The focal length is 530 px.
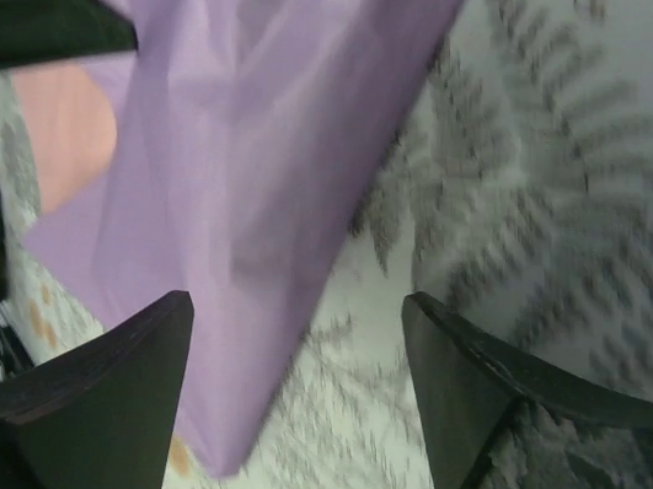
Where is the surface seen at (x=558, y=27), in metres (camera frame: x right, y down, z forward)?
(0.048, -0.045, 0.112)

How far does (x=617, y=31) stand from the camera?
0.105 meters

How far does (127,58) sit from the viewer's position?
0.239 metres

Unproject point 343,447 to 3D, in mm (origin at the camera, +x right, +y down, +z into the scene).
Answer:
(6, 72, 189)

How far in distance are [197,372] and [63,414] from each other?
0.465 feet

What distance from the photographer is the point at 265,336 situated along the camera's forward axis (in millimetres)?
185

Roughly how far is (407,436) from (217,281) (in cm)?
7.8

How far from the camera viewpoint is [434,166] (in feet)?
0.458

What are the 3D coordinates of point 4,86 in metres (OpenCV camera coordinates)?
(-0.257, -0.126, 0.406)

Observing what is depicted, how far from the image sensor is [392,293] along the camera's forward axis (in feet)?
0.519

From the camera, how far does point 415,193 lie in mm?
146

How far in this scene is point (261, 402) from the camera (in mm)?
206

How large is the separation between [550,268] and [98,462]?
10.1 cm

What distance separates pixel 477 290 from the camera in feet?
0.455

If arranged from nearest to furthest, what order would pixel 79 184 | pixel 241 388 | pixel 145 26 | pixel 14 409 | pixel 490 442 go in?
pixel 14 409 → pixel 490 442 → pixel 241 388 → pixel 145 26 → pixel 79 184

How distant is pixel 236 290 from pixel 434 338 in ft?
0.253

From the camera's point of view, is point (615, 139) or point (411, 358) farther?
point (411, 358)

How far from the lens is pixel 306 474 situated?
20.8 centimetres

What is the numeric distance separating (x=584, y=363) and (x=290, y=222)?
8.5 cm

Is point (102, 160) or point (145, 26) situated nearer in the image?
point (145, 26)

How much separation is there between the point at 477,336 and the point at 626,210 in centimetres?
4.0

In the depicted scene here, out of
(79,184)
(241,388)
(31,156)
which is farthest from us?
(31,156)

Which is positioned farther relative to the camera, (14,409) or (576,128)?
(576,128)
